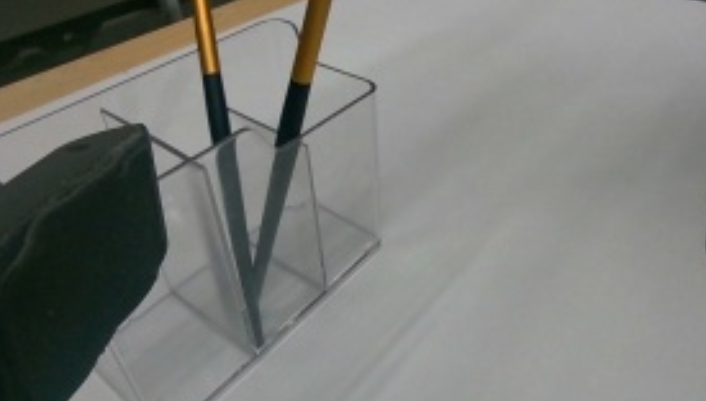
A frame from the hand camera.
### From this vantage point, how far off is the spot at pixel [368, 8]?
0.520 m

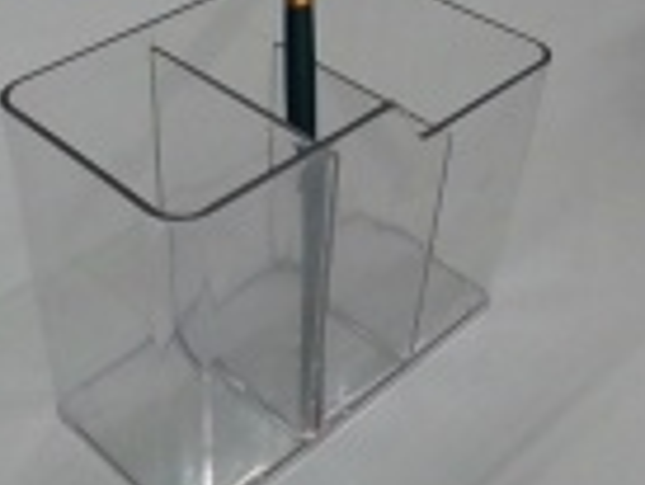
### From this vantage point, how far off is the spot at pixel [200, 473]?
0.239 m

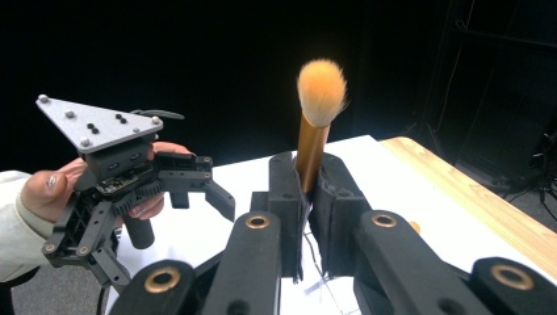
### From this vantage point, how far off is the spot at pixel [402, 26]?
1.206 m

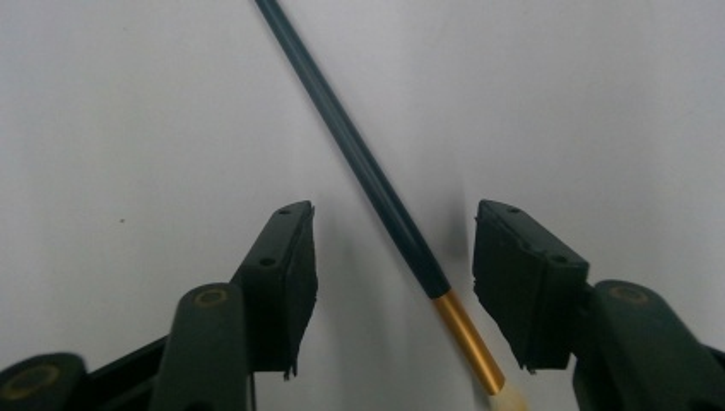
### From this vantage point, how far off is the spot at pixel [359, 319]?
0.119 m

